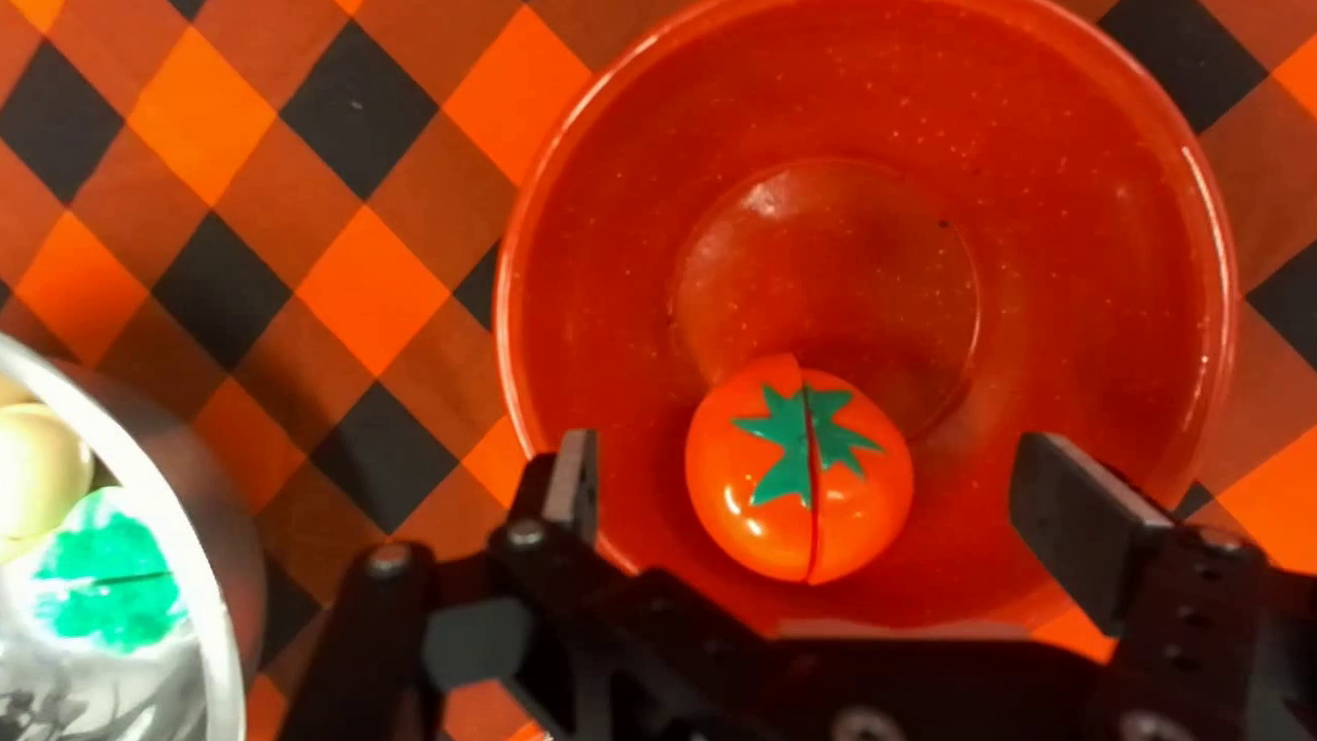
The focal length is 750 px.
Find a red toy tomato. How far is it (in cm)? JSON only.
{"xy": [761, 515], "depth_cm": 18.7}
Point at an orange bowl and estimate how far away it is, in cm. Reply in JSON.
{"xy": [854, 94], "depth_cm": 19.8}
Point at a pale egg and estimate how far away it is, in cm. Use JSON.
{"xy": [38, 468], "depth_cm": 24.9}
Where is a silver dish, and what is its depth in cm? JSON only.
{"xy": [210, 619], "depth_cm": 19.2}
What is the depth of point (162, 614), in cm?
24.7
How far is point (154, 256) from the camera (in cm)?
26.2
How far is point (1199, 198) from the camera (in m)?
0.16
